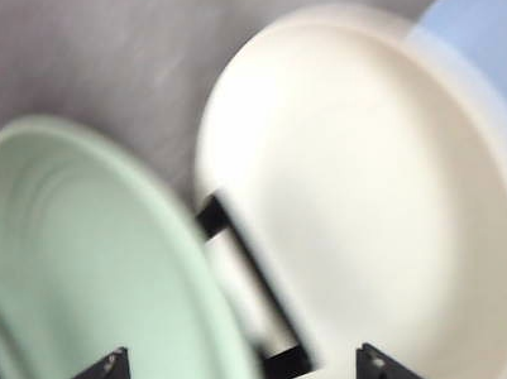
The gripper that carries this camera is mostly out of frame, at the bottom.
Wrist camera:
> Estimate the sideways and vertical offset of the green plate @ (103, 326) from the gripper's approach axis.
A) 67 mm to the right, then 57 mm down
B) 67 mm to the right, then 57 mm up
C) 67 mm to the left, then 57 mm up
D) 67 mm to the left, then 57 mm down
D
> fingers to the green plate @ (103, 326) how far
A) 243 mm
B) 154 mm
B
